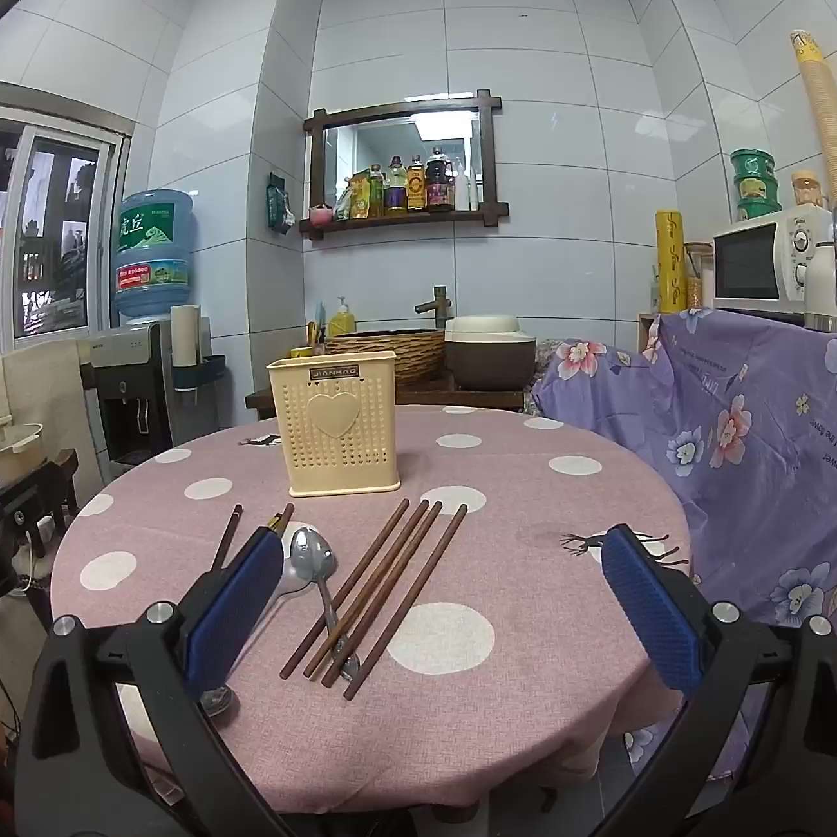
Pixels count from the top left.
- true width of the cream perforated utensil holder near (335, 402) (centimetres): 13.0
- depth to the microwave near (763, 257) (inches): 25.8
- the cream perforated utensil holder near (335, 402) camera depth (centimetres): 41.4
